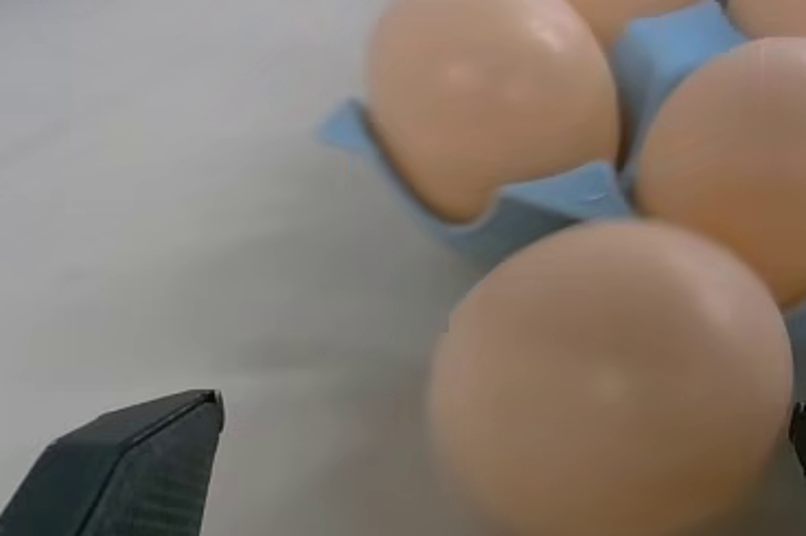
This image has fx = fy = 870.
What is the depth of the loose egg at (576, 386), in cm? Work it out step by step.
Real span ≈ 4.1 cm
Edge pixels: (430, 386), (791, 386)
Span in pixels = 791 - 430 = 361 px
Distance from the camera = focal length * real span / span in pixels = 870 * 4.1 / 361 = 9.9 cm
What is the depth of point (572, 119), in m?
0.124
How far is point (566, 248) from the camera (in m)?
0.099
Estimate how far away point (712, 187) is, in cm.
11.0
